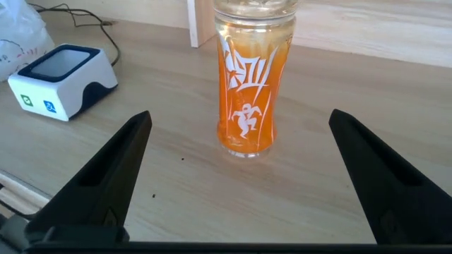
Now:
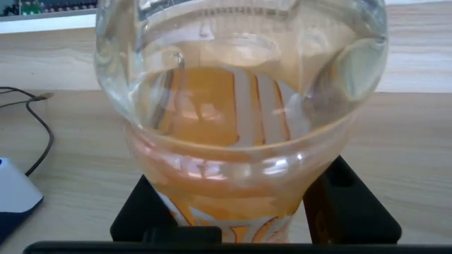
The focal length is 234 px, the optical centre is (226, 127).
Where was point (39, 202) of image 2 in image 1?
[115, 86]
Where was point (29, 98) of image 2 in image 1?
[99, 22]
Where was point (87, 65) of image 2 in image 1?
[147, 0]
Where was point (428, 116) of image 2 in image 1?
[421, 80]
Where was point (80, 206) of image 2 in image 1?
[142, 93]
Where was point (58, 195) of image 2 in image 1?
[127, 85]
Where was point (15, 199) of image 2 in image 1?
[105, 78]
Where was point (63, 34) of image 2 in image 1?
out of view
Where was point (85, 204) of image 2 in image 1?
[145, 93]
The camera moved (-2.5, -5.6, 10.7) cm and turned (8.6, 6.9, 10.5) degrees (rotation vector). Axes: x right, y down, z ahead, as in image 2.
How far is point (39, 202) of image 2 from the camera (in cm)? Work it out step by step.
Match in image 1: (115, 86)
Lens distortion: small
With the camera's turn undone = (115, 86) rotated by (-8.6, -6.9, -10.5) degrees = (77, 145)
Parallax in y = 145 - 202 = -57 px
Pixels from centre = 145 - 127 = 18 px
Depth = (focal length · move down - pixels from centre · move ahead) / parallax = (234 · (-5.6) - 18 · 10.7) / (-57) = (-1310.4 - 192.6) / (-57) = -1503 / (-57) = 26.4 cm
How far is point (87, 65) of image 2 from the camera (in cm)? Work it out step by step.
Match in image 1: (147, 0)
Lens distortion: small
With the camera's turn undone = (147, 0) rotated by (-8.6, -6.9, -10.5) degrees = (102, 55)
Parallax in x = 102 - 87 = 15 px
Pixels from centre = 102 - 226 = -124 px
Depth = (focal length · move right - pixels from centre · move ahead) / parallax = (234 · (-2.5) - (-124) · 10.7) / 15 = (-585 - (-1326.8)) / 15 = 741.8 / 15 = 49.5 cm
